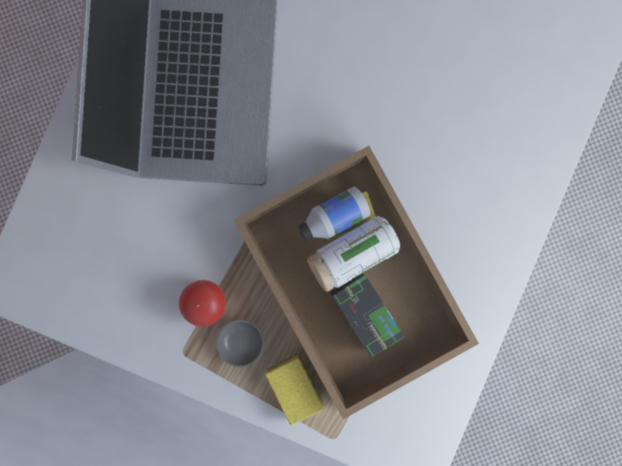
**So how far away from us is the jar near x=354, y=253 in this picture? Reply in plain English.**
Approximately 0.969 metres.

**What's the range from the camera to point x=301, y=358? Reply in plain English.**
About 1.075 metres from the camera.

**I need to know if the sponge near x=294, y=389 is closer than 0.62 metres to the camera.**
No.

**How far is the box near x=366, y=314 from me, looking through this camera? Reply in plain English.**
Close to 1.000 metres.

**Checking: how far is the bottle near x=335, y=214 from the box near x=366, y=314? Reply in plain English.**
Straight line: 0.176 metres.

